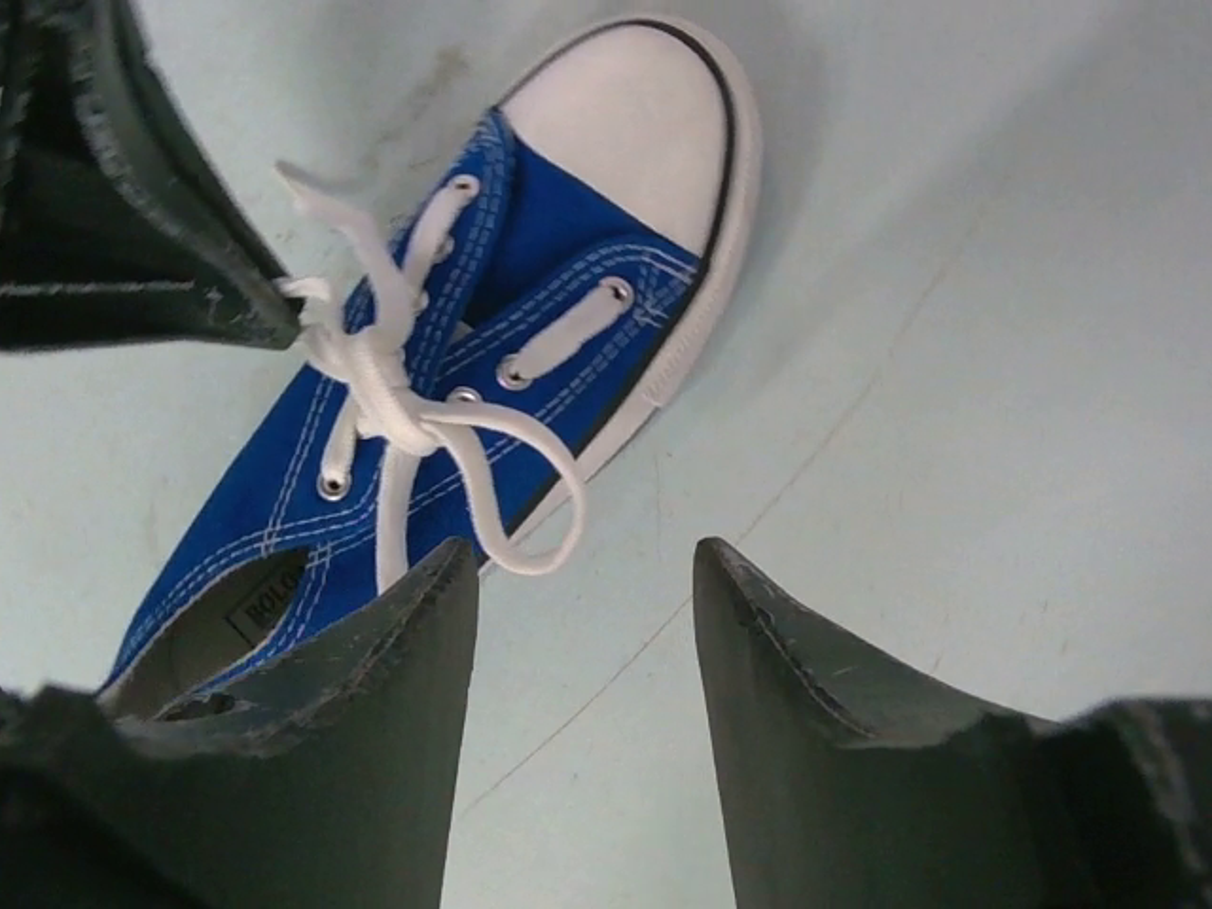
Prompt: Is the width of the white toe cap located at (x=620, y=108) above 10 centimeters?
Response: no

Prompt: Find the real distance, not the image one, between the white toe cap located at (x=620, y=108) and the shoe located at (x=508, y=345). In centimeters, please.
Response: 6.8 centimeters or so.

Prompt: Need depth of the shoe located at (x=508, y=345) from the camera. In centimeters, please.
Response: Its depth is about 21.1 centimeters.

